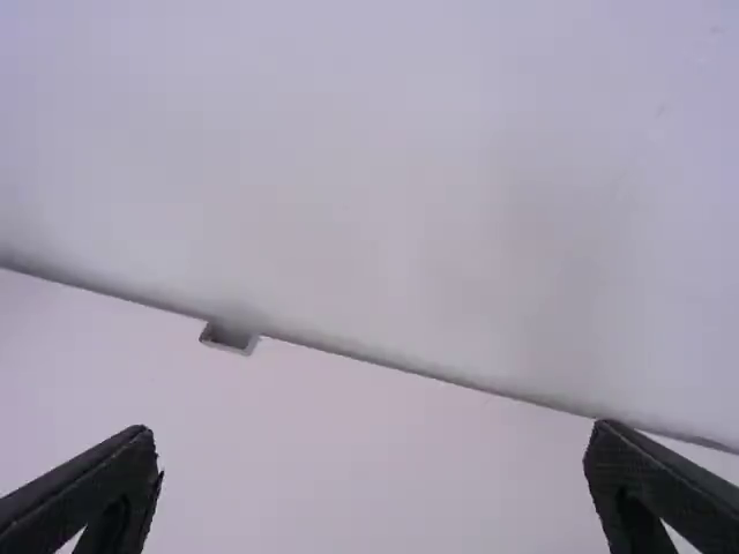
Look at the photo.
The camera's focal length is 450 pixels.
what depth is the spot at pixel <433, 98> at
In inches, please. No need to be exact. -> 13 inches from the camera.
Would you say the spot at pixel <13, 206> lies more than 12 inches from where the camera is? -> Yes.
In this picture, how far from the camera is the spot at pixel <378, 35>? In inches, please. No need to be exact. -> Roughly 12 inches from the viewpoint.
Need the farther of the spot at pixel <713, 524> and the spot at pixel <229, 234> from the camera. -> Probably the spot at pixel <229, 234>.
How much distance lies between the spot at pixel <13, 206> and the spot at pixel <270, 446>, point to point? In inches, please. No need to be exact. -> 16 inches or so.
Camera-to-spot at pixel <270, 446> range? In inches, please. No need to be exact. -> Close to 18 inches.
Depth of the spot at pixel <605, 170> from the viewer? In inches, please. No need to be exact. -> That's 13 inches.
